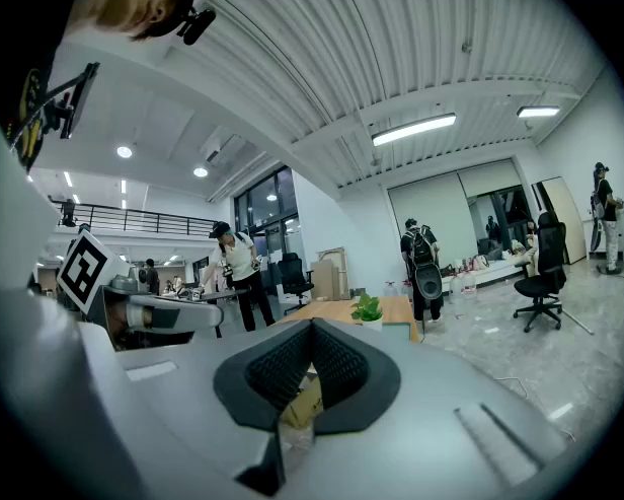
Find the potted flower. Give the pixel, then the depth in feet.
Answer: column 368, row 311, 2.3 ft
